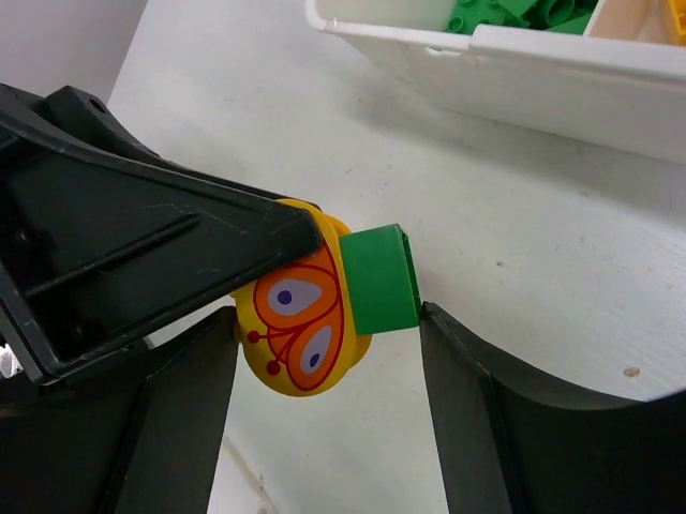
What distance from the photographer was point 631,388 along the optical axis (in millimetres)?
172

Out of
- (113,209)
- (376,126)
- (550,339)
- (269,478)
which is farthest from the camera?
(269,478)

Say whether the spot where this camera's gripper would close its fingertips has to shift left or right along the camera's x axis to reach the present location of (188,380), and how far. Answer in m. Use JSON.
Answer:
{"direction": "left", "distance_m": 0.032}

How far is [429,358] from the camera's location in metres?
0.132

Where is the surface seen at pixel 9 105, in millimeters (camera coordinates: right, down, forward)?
(-94, -43, 117)

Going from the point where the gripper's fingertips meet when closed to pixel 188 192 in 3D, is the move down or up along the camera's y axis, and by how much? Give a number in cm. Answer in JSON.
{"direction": "up", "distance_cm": 3.9}

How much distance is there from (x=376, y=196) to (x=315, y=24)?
4.17 inches

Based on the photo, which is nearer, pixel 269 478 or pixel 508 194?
pixel 508 194

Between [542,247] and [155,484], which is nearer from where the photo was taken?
[155,484]

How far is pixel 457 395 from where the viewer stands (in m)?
0.099

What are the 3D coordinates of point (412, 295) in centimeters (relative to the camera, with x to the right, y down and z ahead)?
(2.0, 1.0, 12.6)

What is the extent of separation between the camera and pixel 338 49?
0.922 feet

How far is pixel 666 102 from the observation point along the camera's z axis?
0.115 meters

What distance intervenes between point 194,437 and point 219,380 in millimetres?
21

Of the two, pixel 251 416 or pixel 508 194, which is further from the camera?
pixel 251 416

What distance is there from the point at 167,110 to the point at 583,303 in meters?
0.375

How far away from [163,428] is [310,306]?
56 mm

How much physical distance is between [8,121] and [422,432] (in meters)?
0.212

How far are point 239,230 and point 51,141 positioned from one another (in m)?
0.054

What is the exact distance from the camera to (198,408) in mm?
105

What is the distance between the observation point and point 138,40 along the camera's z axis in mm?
437

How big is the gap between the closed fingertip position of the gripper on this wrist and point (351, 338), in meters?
0.022

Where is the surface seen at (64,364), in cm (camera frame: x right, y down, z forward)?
(-7.4, 2.8, 11.1)

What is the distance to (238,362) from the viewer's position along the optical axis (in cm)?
30.5

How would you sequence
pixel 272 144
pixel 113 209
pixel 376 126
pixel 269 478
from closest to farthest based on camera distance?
pixel 113 209 < pixel 376 126 < pixel 269 478 < pixel 272 144

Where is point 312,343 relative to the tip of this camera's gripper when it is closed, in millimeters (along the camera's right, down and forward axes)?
(-5, 6, -19)

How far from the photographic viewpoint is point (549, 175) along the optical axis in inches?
7.79
